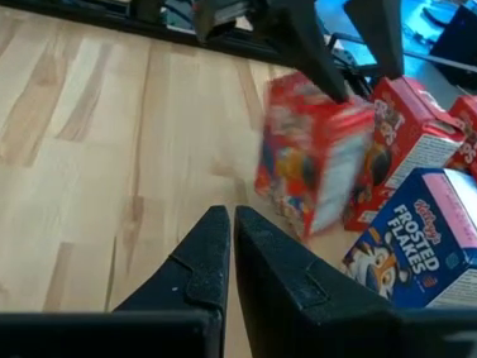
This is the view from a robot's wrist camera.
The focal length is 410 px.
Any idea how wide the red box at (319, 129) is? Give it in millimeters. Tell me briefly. The red box at (319, 129) has a width of 77mm.
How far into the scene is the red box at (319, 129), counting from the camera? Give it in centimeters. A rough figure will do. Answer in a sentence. Seen from the camera, the red box at (319, 129) lies at a depth of 28cm.
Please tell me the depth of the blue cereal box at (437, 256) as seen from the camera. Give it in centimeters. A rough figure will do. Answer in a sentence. The distance from the camera to the blue cereal box at (437, 256) is 22cm.
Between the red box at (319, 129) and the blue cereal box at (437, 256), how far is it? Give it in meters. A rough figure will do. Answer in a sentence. The vector from the blue cereal box at (437, 256) to the red box at (319, 129) has a length of 0.11m.
